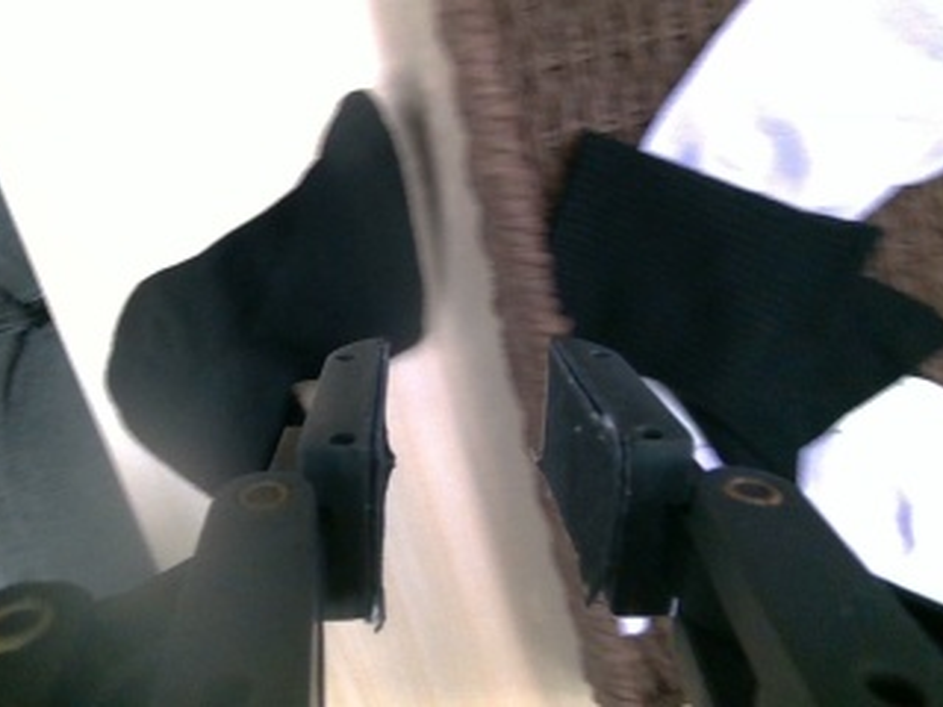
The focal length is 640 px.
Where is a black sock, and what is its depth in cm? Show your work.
Location: (275, 316)
Edges: (139, 440), (405, 197)
Apparent span = √((405 − 139)² + (440 − 197)²) = 360 px
Actual span ≈ 14.8 cm
Distance = focal length × actual span ÷ apparent span = 640 × 14.8 ÷ 360 = 26.3 cm
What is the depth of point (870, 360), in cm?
22.4
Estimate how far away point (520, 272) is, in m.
0.14
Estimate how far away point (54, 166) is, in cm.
26.1
